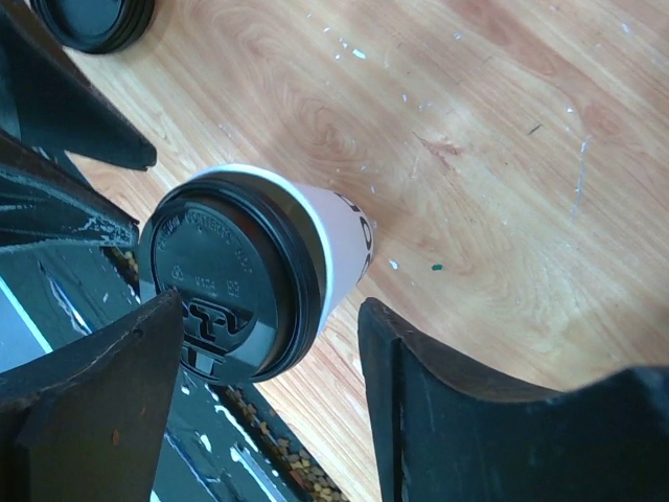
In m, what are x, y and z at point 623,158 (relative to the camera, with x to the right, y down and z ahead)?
(0.139, -0.045, 0.230)

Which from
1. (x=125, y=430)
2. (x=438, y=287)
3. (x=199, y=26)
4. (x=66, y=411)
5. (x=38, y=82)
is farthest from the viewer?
(x=199, y=26)

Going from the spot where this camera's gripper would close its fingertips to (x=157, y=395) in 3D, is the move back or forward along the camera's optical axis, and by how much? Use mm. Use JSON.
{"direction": "back", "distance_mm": 30}

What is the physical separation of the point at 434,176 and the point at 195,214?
0.478ft

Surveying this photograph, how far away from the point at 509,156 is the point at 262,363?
0.169 meters

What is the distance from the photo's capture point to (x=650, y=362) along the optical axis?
23.8cm

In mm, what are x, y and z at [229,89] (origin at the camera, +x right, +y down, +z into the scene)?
(-71, -109, 297)

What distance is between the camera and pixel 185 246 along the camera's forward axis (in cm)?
17.4

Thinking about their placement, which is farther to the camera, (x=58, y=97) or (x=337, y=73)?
(x=337, y=73)

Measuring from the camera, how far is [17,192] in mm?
139

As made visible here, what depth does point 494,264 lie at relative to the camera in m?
0.256

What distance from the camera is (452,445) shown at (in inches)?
2.61

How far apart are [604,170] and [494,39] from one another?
0.087 meters

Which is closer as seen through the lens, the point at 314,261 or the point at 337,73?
the point at 314,261

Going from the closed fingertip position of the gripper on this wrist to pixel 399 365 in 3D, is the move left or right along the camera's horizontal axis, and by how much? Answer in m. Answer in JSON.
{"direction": "right", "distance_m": 0.035}

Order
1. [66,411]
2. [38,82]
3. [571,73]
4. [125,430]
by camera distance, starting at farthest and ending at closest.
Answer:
1. [571,73]
2. [38,82]
3. [125,430]
4. [66,411]

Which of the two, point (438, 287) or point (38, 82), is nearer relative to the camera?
point (38, 82)

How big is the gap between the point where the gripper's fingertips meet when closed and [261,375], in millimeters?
47

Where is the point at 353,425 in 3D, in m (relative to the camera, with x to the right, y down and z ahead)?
(0.012, 0.115, 0.299)

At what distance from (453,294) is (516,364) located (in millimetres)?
51

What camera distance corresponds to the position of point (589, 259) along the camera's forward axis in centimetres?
24.1

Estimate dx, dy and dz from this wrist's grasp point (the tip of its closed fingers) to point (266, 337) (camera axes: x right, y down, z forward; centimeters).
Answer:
(-0.4, 1.5, 2.0)

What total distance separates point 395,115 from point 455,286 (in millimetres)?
104

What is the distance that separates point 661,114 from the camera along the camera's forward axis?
22.3 cm

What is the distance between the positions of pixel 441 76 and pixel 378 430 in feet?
0.661

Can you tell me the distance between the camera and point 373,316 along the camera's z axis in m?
0.124

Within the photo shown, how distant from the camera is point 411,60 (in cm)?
25.6
